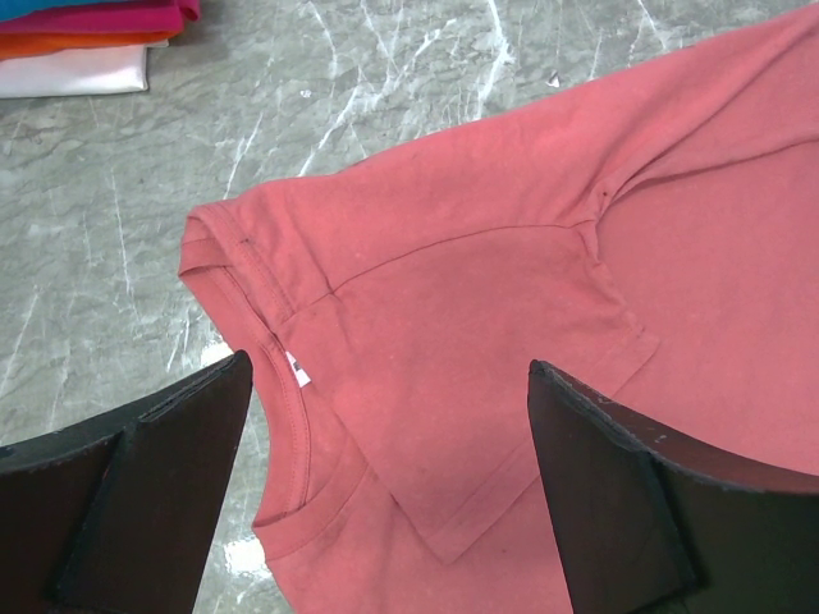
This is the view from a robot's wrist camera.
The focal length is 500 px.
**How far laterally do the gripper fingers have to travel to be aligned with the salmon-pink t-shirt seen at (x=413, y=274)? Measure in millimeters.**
right: 8

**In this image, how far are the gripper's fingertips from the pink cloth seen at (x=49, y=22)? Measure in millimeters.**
324

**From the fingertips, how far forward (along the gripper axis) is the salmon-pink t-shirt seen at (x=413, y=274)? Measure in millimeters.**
146

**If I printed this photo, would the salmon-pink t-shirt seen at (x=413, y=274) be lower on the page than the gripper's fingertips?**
no

